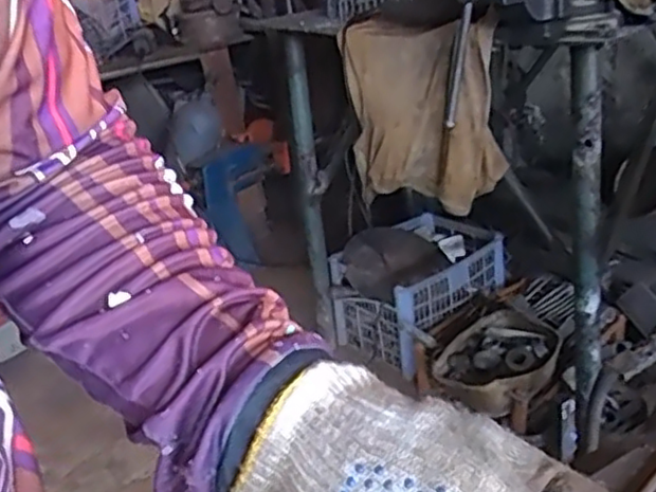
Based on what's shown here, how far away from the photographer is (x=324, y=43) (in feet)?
6.684

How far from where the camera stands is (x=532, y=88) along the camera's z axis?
2370 mm

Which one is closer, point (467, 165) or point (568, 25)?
point (568, 25)

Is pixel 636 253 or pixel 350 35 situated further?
pixel 636 253

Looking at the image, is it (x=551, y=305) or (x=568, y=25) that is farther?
(x=551, y=305)

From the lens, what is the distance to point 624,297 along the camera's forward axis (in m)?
1.851

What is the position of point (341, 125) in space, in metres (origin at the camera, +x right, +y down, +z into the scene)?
(0.037, -0.339, 2.025)

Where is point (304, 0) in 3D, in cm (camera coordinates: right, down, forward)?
(-7.7, -80.0, 234.8)

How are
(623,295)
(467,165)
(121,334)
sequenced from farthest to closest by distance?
(623,295), (467,165), (121,334)

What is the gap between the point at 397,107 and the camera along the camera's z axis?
4.655ft

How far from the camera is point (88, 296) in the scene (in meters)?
0.308

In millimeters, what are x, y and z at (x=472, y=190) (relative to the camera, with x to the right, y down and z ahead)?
(275, -105, 1364)

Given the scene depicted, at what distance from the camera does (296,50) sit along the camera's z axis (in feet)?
5.635

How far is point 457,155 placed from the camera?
1.333 metres

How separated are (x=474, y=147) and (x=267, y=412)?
3.673 ft

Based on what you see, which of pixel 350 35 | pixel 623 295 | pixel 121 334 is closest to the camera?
pixel 121 334

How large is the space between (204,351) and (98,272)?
0.063 m

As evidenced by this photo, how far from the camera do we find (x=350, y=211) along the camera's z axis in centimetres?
210.5

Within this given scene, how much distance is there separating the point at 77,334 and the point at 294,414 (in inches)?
4.27

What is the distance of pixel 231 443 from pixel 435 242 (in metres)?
1.918

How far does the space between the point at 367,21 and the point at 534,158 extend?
119.5cm

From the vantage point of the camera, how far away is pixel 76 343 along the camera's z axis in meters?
0.307

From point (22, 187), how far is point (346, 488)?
197 mm
